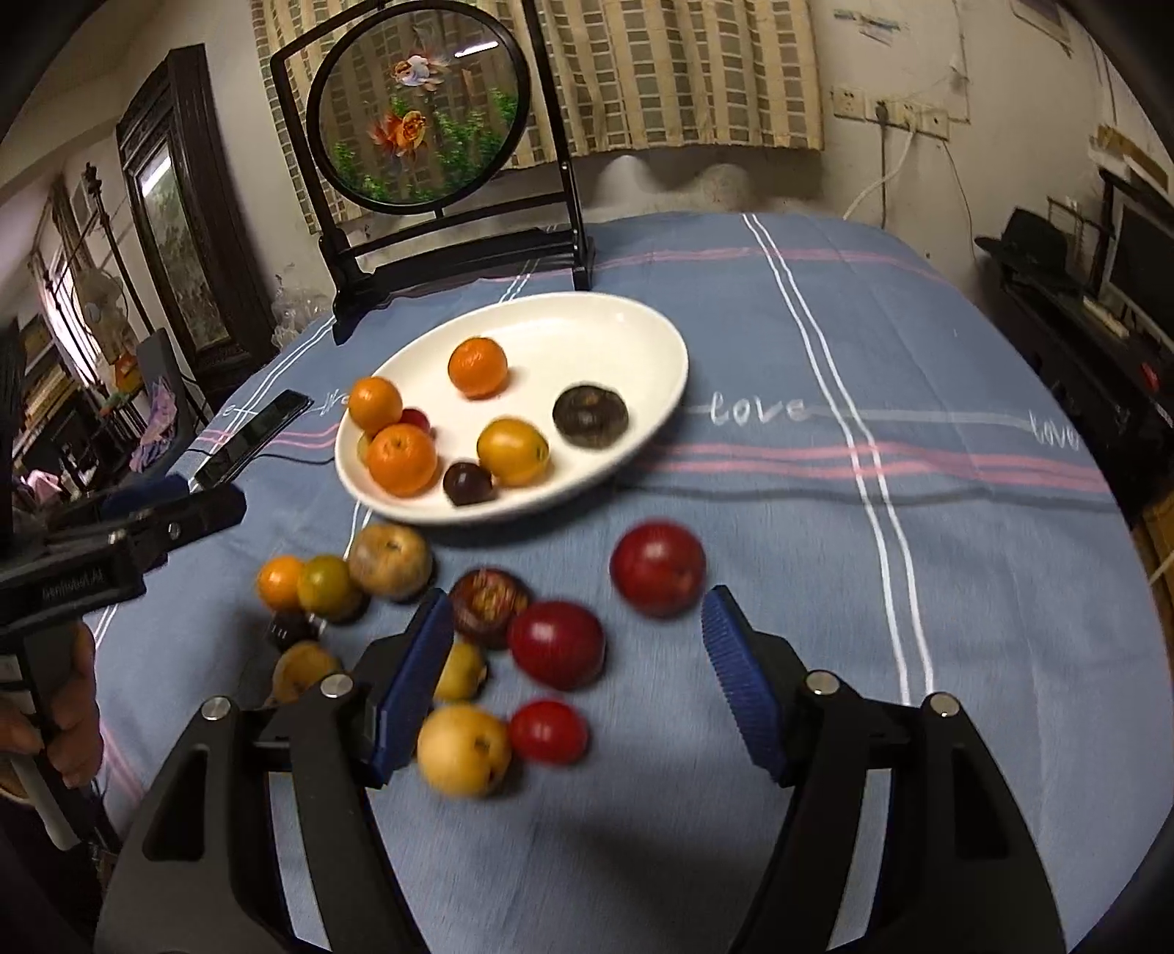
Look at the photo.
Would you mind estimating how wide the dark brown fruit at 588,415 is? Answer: 0.045 m
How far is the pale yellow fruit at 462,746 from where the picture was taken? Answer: 0.136 m
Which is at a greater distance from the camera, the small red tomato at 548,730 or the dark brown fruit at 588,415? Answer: the dark brown fruit
